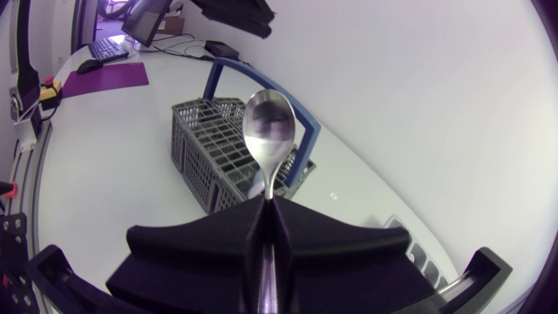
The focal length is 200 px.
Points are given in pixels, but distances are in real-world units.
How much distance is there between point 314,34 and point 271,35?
25.6 cm

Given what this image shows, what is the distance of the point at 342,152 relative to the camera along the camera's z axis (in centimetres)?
63.2

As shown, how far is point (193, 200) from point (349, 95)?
59.2 centimetres

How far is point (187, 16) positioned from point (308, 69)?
5.752 feet

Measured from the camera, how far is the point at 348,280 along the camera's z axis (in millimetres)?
36

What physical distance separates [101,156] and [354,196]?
1.952 feet

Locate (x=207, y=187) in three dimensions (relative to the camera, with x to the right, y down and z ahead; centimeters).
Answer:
(-9.2, 5.8, 27.6)

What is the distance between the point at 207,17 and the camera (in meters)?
0.17

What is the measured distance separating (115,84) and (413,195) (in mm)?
1056

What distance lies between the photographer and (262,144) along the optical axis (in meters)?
0.10

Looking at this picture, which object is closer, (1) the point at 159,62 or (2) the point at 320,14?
(2) the point at 320,14

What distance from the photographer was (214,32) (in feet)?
4.07

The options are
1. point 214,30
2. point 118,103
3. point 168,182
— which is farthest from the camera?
point 214,30

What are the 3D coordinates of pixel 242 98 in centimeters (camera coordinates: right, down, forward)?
(-9.9, -16.9, 67.8)

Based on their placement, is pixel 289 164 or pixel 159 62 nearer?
pixel 289 164

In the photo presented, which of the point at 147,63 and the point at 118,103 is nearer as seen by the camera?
the point at 118,103

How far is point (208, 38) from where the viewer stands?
1320mm

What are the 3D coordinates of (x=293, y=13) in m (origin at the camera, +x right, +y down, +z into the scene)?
(0.099, -0.592, 0.733)

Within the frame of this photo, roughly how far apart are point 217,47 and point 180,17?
1.34 metres

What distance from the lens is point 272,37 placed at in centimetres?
85.6

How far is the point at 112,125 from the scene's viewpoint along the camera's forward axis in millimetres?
361

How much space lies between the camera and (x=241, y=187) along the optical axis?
0.23 m

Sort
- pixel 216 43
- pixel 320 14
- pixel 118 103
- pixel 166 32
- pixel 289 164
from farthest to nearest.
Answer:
pixel 166 32 > pixel 216 43 > pixel 320 14 > pixel 118 103 > pixel 289 164
